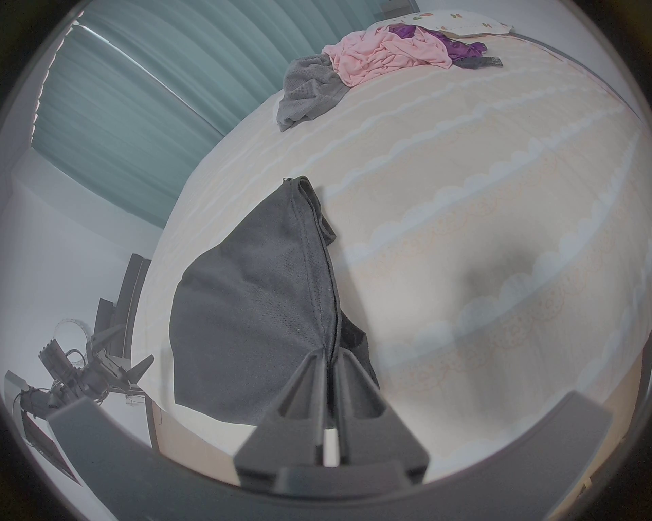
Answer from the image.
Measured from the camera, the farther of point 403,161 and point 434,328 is point 403,161.
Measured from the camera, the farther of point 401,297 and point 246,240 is point 246,240.
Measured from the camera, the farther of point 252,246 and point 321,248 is point 252,246.
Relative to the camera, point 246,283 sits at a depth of 6.3 in.
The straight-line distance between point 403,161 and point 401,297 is 4.8 in.
